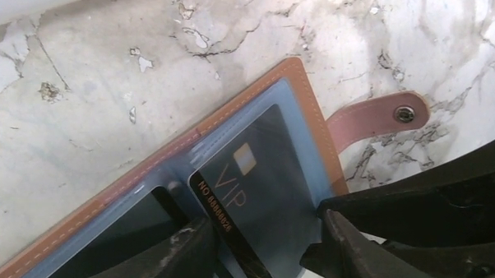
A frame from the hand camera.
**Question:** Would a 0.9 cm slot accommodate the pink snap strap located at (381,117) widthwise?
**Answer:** nope

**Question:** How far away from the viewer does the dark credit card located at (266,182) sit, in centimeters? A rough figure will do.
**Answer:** 16 cm

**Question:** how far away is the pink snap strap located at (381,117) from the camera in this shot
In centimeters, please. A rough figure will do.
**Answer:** 18 cm

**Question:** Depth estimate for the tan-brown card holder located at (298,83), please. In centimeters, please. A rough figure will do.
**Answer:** 16 cm

